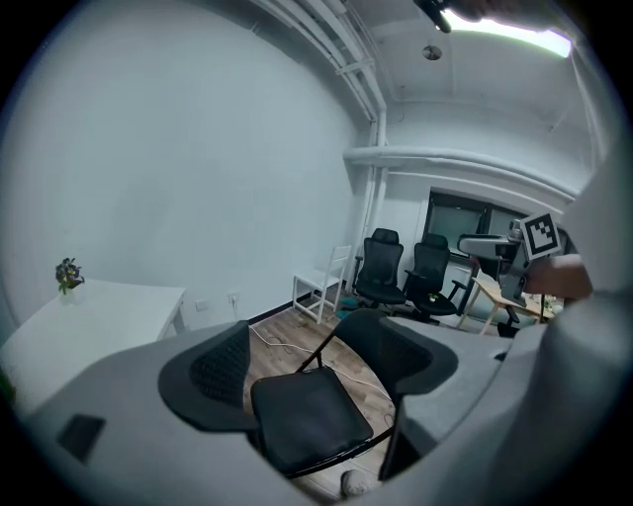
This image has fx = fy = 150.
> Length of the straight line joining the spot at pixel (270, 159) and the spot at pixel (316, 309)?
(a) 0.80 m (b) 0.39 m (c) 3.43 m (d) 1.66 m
(d)
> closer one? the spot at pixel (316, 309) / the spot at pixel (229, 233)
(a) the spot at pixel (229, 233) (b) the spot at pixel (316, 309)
(a)
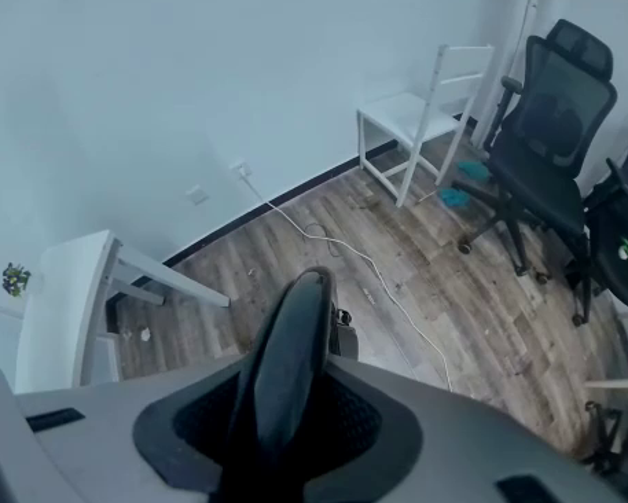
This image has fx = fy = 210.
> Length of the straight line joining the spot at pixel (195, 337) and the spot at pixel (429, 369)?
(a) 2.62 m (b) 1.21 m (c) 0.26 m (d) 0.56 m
(b)
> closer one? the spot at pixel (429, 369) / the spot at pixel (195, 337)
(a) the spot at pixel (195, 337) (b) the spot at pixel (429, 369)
(b)
